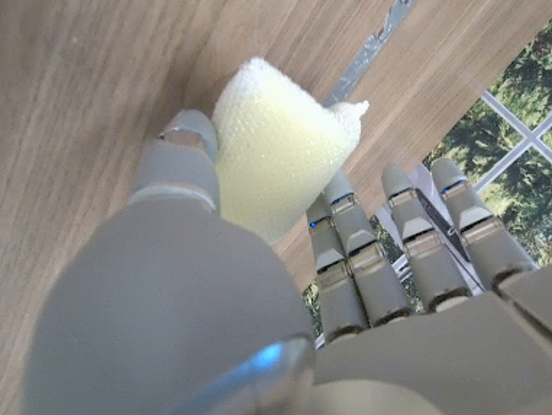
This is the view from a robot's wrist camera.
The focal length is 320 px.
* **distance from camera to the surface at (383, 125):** 0.306 m
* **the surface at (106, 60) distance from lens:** 0.147 m
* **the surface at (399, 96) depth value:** 0.283 m
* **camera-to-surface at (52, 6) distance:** 0.127 m
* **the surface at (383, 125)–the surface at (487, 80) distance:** 0.188 m
